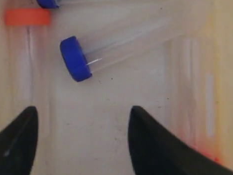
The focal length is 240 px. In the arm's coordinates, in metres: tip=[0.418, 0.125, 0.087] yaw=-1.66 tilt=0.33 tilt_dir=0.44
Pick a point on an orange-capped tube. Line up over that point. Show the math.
Orange-capped tube: at (26, 16)
Spot straight below the gripper: (100, 89)
Error right in the picture ≈ -0.057 m
Error up in the picture ≈ 0.058 m
Picture right, in the arm's axes = (cos(yaw), sin(yaw)) = (cos(-1.66), sin(-1.66)) = (-0.089, -0.996)
Picture up, in the arm's axes = (-sin(yaw), cos(yaw)) = (0.996, -0.089)
Move = error right × picture right + error up × picture up = -0.057 × (-0.089, -0.996) + 0.058 × (0.996, -0.089) = (0.063, 0.052) m
Goal = tip + move = (0.418, 0.125) + (0.063, 0.052) = (0.481, 0.177) m
Length of the move = √(0.063² + 0.052²) = 0.082 m
Lined up before the move (within 0.02 m)? 0.082 ≥ 0.02, so no
